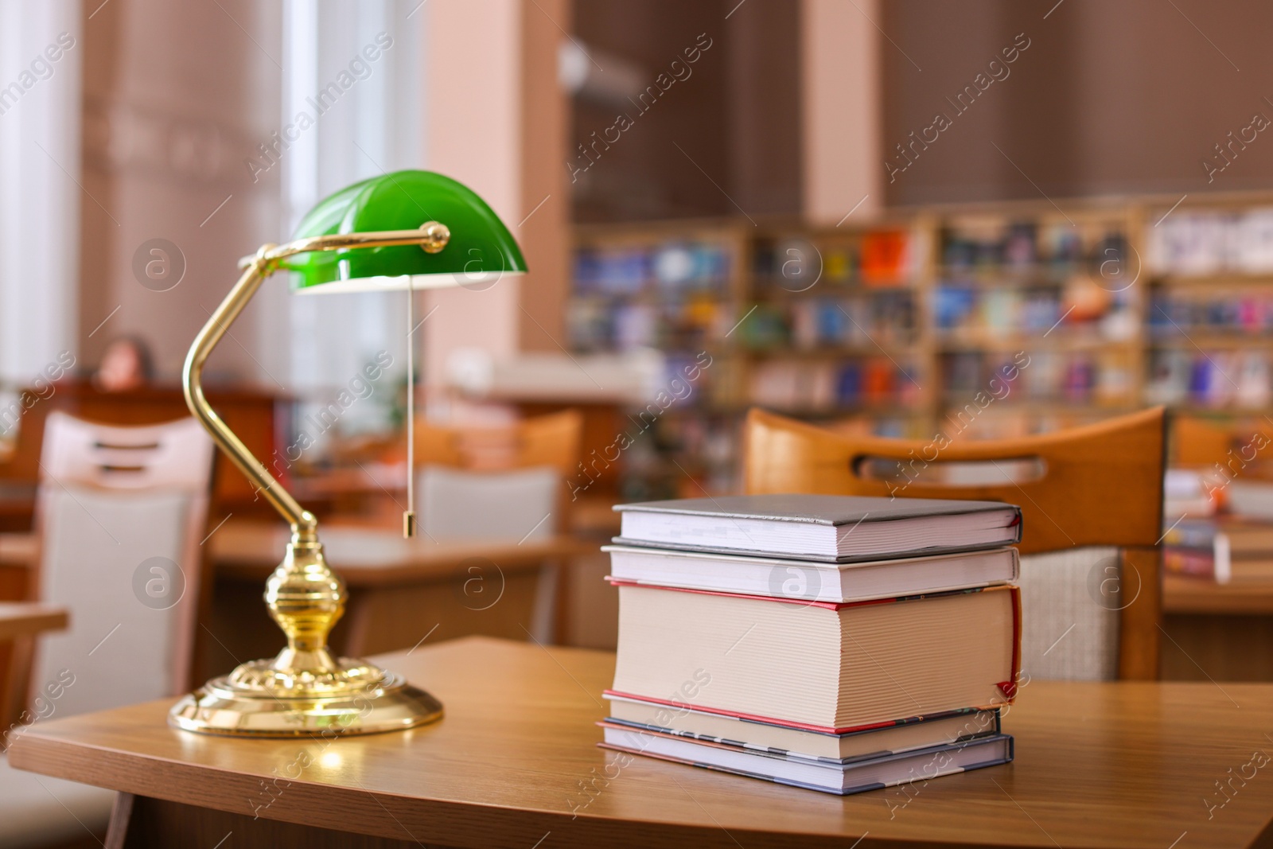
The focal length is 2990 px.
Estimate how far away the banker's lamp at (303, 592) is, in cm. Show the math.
Edges: (385, 173), (281, 736)
Real span ≈ 32.9 cm
Span in pixels = √((385 - 281)² + (736 - 173)²) = 573 px
Distance from the camera = focal length × real span / span in pixels = 2990 × 32.9 / 573 = 171.7 cm
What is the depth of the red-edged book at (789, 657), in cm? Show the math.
Edges: (615, 657), (1017, 659)
Real span ≈ 21.0 cm
Span in pixels = √((1017 - 615)² + (659 - 657)²) = 402 px
Distance from the camera = focal length × real span / span in pixels = 2990 × 21.0 / 402 = 156.2 cm
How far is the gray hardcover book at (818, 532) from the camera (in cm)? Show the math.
Edges: (622, 520), (1020, 535)
Real span ≈ 21.0 cm
Span in pixels = √((1020 - 622)² + (535 - 520)²) = 398 px
Distance from the camera = focal length × real span / span in pixels = 2990 × 21.0 / 398 = 157.8 cm
